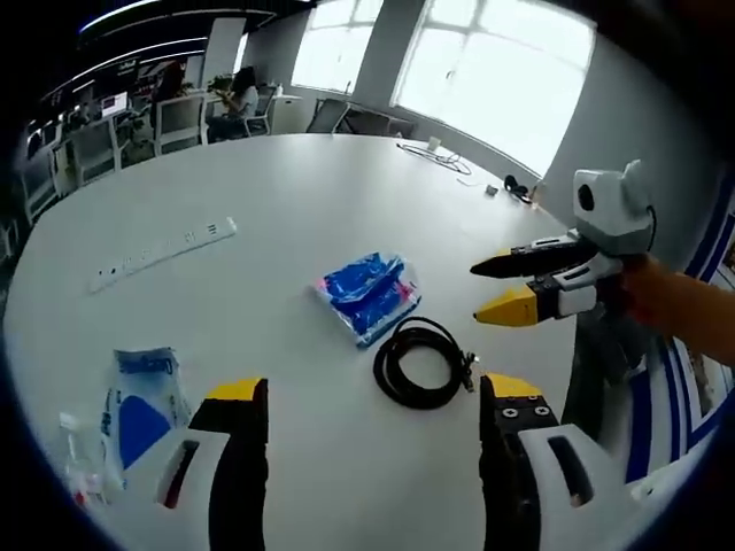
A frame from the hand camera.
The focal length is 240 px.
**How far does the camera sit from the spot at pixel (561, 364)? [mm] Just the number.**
321

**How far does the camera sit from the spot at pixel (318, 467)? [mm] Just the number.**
160

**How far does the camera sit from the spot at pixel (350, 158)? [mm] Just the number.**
759

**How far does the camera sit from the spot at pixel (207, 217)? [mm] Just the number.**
355

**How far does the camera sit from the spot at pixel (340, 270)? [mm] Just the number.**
342

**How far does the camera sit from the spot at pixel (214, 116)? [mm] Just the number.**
1831

